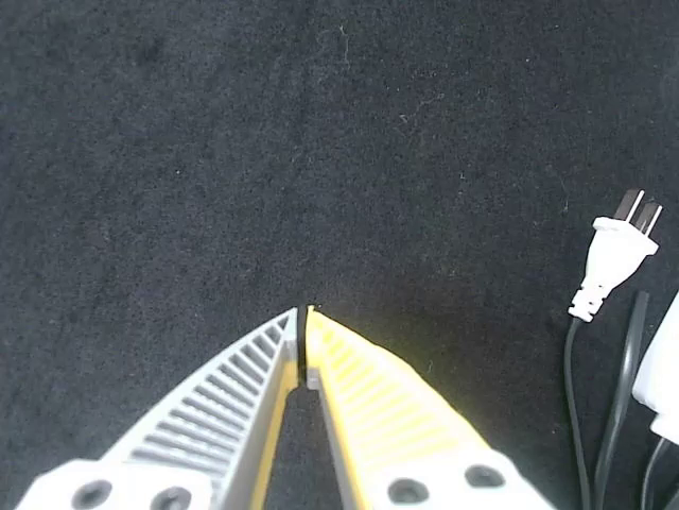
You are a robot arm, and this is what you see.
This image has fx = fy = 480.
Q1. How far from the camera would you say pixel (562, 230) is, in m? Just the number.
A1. 0.190

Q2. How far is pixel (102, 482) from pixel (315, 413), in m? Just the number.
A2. 0.110

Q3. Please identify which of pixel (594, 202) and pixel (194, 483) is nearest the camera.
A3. pixel (194, 483)

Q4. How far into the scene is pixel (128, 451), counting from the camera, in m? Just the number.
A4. 0.080

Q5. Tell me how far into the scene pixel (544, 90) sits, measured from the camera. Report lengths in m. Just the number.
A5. 0.197

